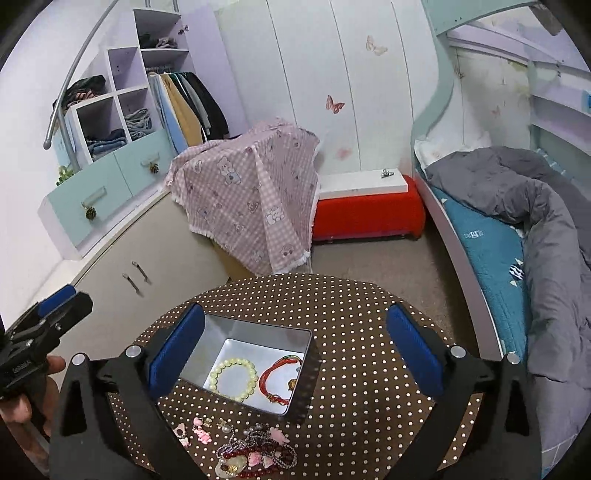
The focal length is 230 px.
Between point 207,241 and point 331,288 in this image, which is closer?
point 331,288

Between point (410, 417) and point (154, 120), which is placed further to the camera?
point (154, 120)

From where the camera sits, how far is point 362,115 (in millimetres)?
1272

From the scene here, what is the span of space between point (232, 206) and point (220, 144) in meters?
0.41

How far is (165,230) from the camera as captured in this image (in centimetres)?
91.6

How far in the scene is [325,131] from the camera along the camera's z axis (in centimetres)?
139.6

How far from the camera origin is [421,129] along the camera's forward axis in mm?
1196

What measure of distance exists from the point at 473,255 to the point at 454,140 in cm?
101.3

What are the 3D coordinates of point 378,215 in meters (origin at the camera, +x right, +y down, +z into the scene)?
(0.501, -0.155, 1.295)

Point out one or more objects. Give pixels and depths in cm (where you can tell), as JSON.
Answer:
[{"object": "grey duvet", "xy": [536, 207]}, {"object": "brown dotted round table", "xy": [351, 307], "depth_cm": 30.1}, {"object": "rectangular metal tin", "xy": [222, 329], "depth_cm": 27.8}, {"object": "red bench", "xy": [369, 214], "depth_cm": 130.7}, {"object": "beige cabinet", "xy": [148, 266], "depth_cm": 81.1}, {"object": "pale green bead bracelet", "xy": [233, 380]}]

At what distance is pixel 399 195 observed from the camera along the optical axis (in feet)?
3.94

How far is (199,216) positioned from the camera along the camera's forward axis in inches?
42.18

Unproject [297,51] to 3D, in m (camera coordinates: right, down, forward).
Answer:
(0.021, -1.197, 1.075)

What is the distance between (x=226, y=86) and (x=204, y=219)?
930 mm

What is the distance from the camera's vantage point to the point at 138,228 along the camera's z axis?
0.78 metres

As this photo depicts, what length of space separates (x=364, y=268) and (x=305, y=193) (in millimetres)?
551

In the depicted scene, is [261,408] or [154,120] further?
[154,120]

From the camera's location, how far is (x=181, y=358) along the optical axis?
76mm
